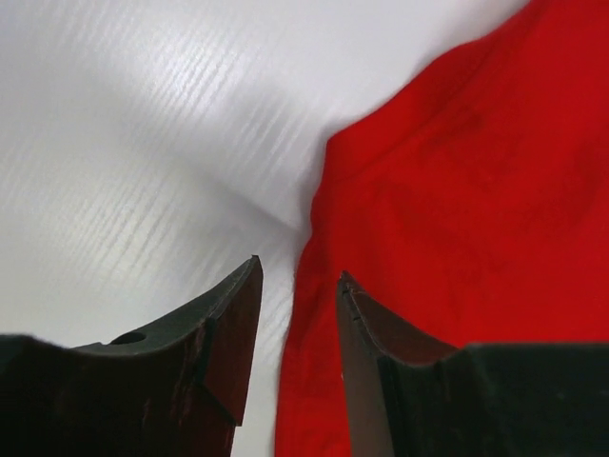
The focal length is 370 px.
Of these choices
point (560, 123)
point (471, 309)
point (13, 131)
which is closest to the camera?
point (13, 131)

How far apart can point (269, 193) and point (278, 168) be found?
0.47 inches

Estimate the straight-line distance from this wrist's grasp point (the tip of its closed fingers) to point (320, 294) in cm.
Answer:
3.3

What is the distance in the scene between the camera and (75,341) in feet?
0.552

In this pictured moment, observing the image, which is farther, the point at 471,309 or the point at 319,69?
the point at 471,309

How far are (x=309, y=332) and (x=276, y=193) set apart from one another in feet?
0.231

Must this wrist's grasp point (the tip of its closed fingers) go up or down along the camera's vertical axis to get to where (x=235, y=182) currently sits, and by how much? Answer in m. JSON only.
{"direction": "up", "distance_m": 0.041}

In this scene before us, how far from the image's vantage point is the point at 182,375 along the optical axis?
6.9cm

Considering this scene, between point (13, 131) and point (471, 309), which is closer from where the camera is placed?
point (13, 131)

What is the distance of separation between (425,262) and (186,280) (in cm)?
11.1

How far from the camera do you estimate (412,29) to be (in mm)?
159

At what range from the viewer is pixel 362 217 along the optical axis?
0.168 meters

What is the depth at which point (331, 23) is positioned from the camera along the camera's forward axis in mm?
153

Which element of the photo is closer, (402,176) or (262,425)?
(402,176)

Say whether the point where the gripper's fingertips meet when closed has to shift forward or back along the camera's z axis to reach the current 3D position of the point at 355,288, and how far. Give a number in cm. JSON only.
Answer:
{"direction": "back", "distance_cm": 2.8}

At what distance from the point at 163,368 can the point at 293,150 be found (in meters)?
0.119

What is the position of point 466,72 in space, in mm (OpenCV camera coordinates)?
(69, -69, 160)

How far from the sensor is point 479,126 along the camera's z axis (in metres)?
0.164

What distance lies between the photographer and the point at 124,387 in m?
0.048

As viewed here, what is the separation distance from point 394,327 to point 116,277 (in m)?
0.129

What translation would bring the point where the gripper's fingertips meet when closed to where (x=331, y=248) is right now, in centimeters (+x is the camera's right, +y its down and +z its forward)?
(1.8, -1.1, 2.2)

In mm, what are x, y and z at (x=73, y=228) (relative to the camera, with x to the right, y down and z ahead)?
(-98, -2, 156)

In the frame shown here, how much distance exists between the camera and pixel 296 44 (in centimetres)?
15.3

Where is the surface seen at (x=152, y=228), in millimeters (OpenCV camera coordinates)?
(-67, -2, 161)

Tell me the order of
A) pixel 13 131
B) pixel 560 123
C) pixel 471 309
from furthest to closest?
pixel 471 309
pixel 560 123
pixel 13 131

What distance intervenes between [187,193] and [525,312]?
181 mm

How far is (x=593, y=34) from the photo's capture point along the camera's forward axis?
0.158 m
